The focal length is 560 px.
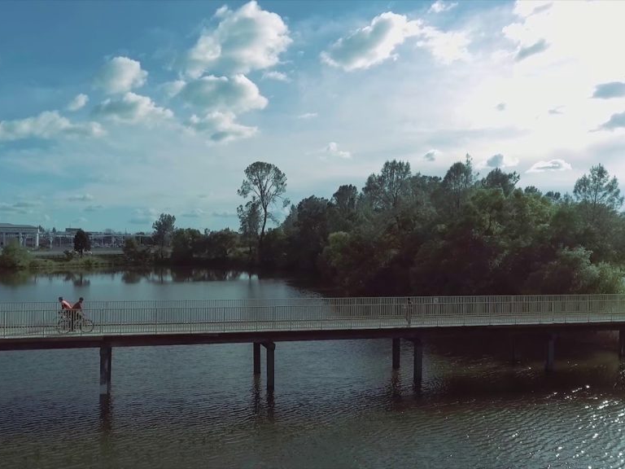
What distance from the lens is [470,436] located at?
21986mm

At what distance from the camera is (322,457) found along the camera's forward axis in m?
19.8

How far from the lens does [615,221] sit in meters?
46.3

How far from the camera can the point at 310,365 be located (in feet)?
107

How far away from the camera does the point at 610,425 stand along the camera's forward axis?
77.4 ft

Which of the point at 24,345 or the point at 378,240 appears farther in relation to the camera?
the point at 378,240

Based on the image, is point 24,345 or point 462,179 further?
point 462,179

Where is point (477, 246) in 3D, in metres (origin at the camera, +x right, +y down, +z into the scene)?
(15.22, 1.10, 52.68)

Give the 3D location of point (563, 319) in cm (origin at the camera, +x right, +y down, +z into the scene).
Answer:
(1403, 477, 3208)

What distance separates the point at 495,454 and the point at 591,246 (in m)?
30.0

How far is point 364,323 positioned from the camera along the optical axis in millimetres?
28867

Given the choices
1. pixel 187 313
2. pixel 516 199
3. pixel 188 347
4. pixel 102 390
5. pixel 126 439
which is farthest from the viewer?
pixel 516 199

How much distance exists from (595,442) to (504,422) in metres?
3.37

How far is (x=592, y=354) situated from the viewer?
36.9 m

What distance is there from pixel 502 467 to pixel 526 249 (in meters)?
30.7

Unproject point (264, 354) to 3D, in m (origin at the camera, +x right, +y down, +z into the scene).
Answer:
(-3.04, 7.64, 35.55)

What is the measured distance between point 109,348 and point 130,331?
119 cm

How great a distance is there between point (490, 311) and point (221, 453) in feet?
59.1

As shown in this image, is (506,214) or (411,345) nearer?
(411,345)

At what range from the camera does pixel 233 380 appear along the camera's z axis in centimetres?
2908

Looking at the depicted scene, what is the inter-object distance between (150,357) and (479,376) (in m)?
19.1

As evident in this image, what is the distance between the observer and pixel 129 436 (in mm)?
21218

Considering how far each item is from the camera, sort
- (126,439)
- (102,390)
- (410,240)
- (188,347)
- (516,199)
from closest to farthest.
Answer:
(126,439)
(102,390)
(188,347)
(516,199)
(410,240)
